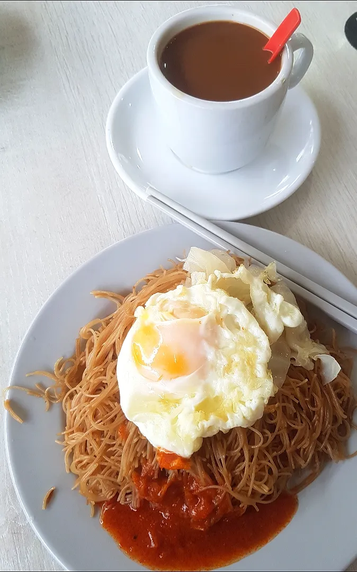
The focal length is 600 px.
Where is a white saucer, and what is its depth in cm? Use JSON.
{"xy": [211, 190], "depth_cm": 40.7}
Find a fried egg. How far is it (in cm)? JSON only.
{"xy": [194, 368], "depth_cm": 33.3}
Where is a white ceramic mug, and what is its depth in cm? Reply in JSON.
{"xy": [221, 119], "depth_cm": 35.3}
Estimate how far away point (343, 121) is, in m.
0.46
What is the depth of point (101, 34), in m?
0.50
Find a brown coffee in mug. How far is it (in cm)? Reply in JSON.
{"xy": [219, 61], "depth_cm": 37.3}
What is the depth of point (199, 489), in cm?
34.7
